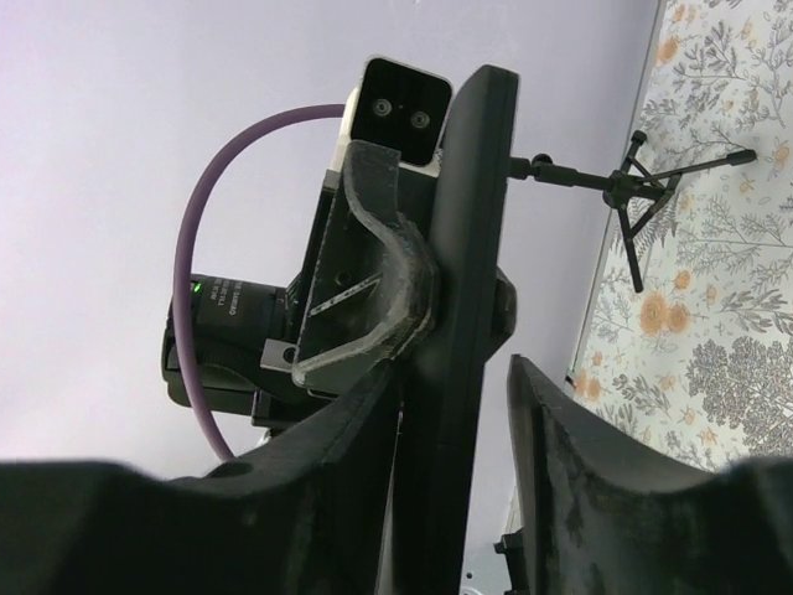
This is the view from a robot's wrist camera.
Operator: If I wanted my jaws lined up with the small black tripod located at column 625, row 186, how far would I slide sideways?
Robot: right 0.170 meters
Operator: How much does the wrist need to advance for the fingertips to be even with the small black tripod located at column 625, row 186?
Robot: 0.357 meters
